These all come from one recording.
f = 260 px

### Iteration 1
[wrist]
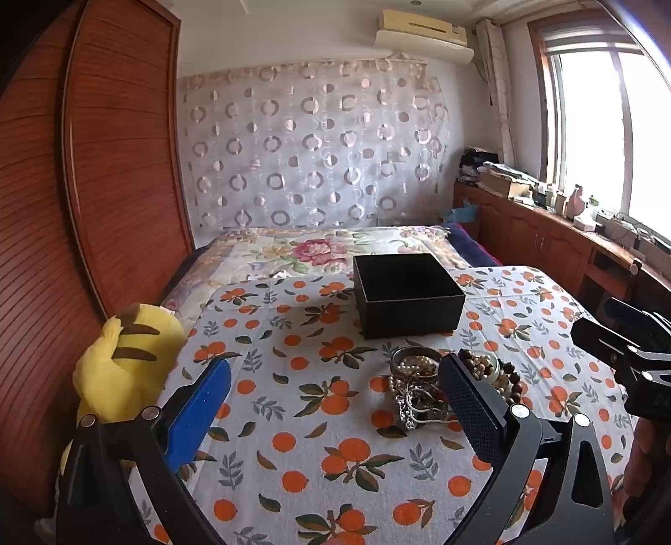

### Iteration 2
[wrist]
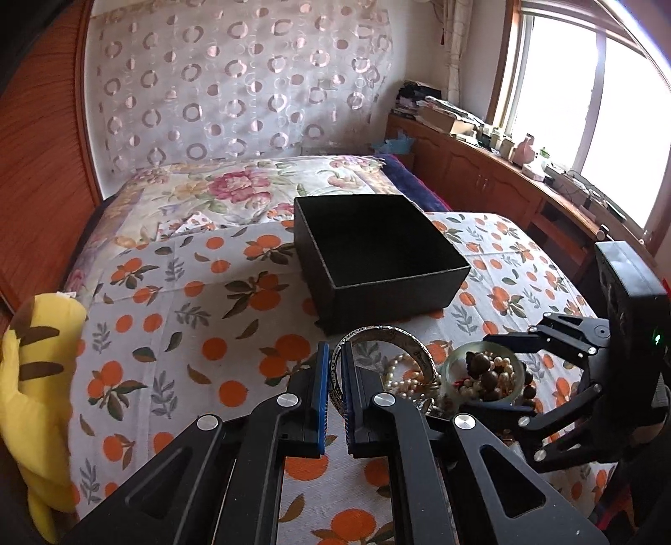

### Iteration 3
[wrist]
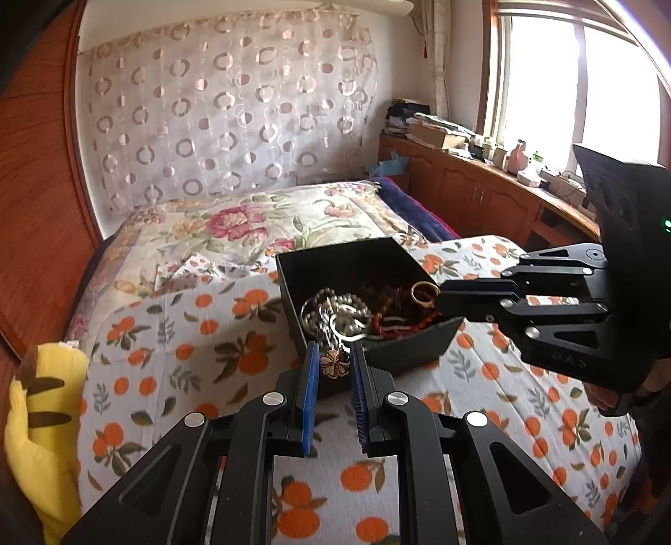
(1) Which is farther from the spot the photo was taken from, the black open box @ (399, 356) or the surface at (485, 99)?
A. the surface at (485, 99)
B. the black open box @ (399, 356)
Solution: A
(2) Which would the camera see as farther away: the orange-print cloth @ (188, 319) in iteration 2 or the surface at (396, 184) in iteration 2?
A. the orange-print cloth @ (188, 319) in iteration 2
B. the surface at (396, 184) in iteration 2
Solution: B
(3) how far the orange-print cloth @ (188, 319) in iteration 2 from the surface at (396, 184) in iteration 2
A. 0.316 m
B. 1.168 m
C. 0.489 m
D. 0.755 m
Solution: B
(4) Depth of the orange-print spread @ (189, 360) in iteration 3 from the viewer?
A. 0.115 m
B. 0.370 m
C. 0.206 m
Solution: C
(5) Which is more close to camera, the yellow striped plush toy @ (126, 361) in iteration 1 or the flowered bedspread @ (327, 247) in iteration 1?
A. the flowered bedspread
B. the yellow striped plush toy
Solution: B
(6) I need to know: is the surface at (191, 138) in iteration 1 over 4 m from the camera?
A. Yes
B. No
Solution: B
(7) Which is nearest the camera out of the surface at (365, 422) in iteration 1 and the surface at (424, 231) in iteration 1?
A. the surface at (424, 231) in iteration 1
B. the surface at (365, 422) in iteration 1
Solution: B
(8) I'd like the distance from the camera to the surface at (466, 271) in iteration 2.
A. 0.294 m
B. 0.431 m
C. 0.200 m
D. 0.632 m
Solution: C
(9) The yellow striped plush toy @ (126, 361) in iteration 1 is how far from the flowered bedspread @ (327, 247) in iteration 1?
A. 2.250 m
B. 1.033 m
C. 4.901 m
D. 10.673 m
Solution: B
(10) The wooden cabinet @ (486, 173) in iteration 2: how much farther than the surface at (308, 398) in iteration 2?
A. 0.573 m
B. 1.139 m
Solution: B
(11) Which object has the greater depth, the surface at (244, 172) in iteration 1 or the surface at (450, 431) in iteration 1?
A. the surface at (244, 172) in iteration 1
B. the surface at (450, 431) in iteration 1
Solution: A
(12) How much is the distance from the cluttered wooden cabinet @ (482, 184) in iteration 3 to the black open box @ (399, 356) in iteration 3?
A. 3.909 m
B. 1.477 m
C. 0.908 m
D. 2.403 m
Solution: B
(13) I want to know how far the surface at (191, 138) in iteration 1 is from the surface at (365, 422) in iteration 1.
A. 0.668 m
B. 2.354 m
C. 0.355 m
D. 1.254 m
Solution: B
